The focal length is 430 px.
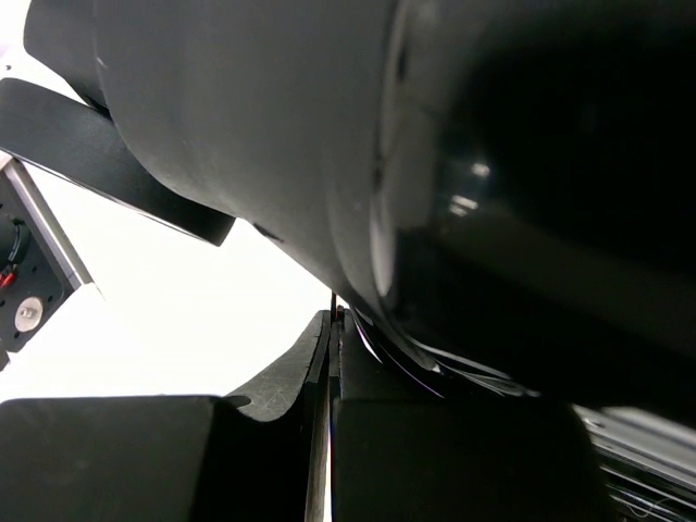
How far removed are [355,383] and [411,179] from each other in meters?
0.045

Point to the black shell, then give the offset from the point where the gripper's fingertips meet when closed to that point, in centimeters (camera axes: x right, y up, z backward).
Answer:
(272, 131), offset (-0.5, 3.7, 8.9)

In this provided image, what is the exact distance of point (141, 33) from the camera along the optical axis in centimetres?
6.1

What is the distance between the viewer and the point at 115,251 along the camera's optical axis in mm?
328

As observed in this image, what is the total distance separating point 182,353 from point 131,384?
1.72 inches

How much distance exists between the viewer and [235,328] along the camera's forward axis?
10.97 inches

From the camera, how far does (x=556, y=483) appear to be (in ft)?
0.093

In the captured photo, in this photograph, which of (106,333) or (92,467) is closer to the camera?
(92,467)

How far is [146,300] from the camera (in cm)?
30.7

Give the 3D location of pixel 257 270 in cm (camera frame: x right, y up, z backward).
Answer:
(-6.0, -0.8, -28.5)

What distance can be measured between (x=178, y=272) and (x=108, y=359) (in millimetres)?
79

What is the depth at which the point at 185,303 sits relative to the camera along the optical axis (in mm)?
296

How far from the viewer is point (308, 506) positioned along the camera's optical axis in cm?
6.7

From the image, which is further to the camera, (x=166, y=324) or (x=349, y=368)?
(x=166, y=324)

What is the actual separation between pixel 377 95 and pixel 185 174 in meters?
0.043

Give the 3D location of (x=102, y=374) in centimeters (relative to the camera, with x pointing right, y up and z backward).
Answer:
(-17.3, -8.2, -29.8)

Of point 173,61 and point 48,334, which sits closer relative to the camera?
point 173,61

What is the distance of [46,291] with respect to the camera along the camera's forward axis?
13.24 inches
